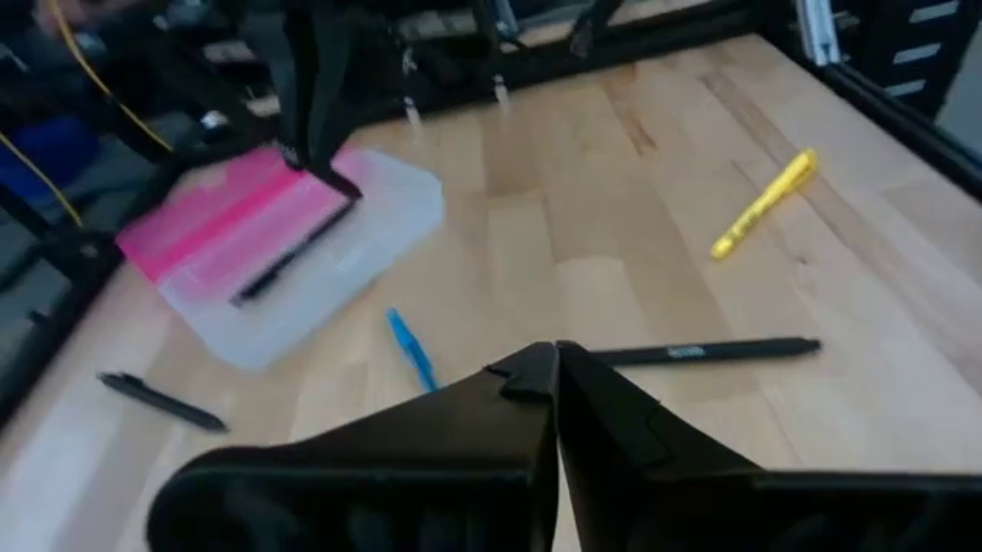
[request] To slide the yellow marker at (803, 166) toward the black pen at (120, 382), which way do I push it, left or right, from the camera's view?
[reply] left
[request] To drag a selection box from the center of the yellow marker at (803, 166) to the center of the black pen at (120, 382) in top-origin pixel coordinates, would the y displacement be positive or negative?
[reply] positive
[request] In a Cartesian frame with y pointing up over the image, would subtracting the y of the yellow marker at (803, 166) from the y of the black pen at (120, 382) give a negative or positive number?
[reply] negative
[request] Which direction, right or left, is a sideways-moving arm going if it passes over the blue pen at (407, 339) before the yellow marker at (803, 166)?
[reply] right
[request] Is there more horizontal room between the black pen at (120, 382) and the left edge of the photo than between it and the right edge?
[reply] no
